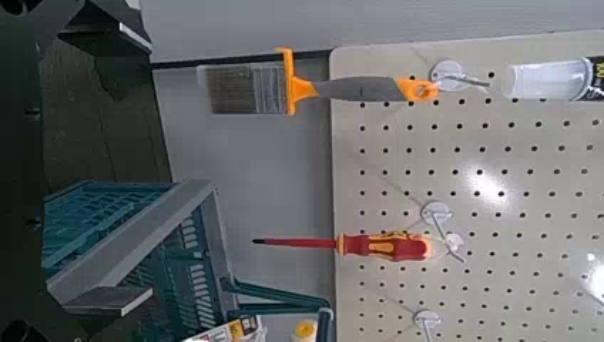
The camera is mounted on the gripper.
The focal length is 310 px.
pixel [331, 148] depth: 43.3 centimeters
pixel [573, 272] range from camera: 40.6 centimeters
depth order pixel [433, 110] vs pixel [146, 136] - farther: pixel [146, 136]
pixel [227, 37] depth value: 40.9 centimeters
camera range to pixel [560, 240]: 39.5 centimeters
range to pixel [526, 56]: 33.8 centimeters
